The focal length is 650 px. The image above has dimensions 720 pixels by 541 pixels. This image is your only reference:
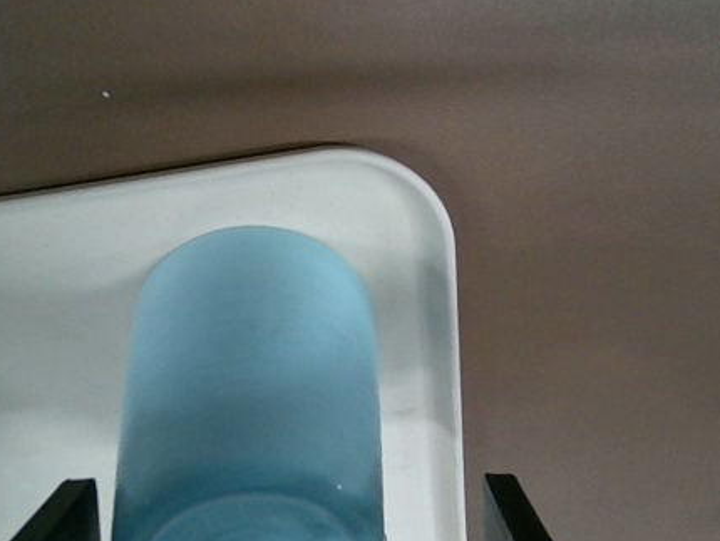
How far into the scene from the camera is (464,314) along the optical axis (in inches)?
8.56

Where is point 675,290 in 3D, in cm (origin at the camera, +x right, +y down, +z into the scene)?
(10.8, 0.7, 22.6)

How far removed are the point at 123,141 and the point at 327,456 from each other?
0.332 feet

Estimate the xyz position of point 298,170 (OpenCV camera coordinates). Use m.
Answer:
(-0.017, -0.028, 0.182)

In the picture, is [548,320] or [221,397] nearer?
[221,397]

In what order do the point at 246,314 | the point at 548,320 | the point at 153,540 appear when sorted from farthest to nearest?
the point at 548,320
the point at 246,314
the point at 153,540

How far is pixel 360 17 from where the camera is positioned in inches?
6.55

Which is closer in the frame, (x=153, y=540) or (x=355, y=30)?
(x=153, y=540)

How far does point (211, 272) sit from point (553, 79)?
10.9cm

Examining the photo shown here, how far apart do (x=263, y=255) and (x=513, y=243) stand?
81 millimetres

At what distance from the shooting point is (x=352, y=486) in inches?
5.20

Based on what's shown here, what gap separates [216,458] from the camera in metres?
0.126

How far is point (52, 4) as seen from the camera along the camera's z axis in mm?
153

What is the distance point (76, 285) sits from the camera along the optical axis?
189mm

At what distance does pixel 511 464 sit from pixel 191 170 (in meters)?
0.166

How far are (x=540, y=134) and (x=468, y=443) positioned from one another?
0.119 m

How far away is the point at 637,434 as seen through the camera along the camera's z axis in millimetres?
257

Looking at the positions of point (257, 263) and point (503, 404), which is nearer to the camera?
point (257, 263)

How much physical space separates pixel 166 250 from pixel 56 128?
4.5cm

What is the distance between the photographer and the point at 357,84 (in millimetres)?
175

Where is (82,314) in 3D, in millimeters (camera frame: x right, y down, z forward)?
(-84, 13, 194)

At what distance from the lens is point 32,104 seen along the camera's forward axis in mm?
164

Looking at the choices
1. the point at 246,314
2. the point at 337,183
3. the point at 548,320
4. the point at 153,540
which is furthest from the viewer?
the point at 548,320
